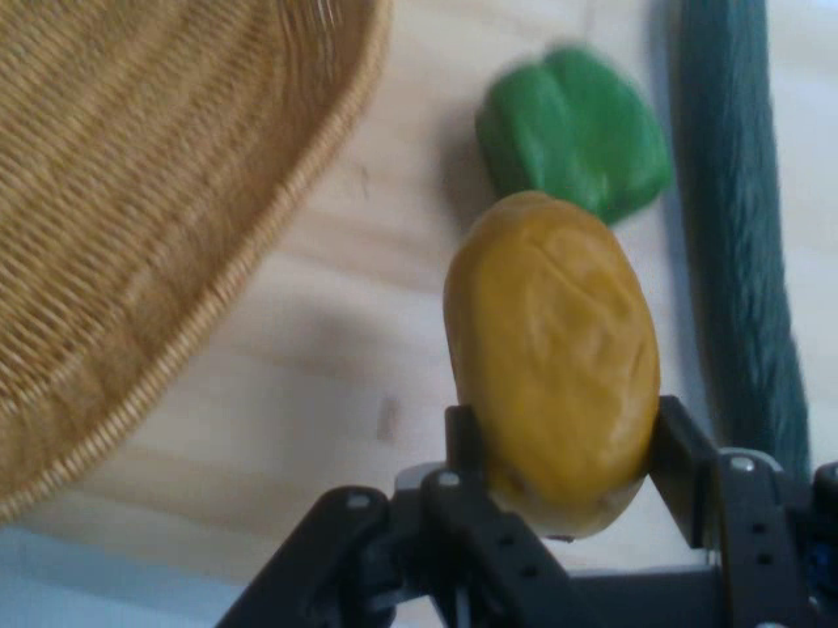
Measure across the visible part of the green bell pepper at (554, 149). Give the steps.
True size: about 7.1 cm
Opposite edges: (490, 180), (648, 106)
Size in pixels = sqrt((648 - 490)^2 + (180 - 106)^2) = 174 px
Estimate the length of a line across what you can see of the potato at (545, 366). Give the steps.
True size: about 4.5 cm
Opposite edges: (455, 384), (658, 344)
Size in pixels = sqrt((658 - 455)^2 + (384 - 344)^2) = 207 px
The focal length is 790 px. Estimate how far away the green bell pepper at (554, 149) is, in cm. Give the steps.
Depth = focal length * true size / size in pixels = 790 * 7.1 / 174 = 32.2 cm
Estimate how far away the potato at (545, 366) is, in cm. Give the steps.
Depth = focal length * true size / size in pixels = 790 * 4.5 / 207 = 17.2 cm
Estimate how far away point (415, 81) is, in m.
0.367
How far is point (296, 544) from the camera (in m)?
0.119
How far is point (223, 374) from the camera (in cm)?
33.4
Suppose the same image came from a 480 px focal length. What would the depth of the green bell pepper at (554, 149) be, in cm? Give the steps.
Depth = focal length * true size / size in pixels = 480 * 7.1 / 174 = 19.6 cm
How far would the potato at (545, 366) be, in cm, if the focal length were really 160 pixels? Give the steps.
Depth = focal length * true size / size in pixels = 160 * 4.5 / 207 = 3.5 cm
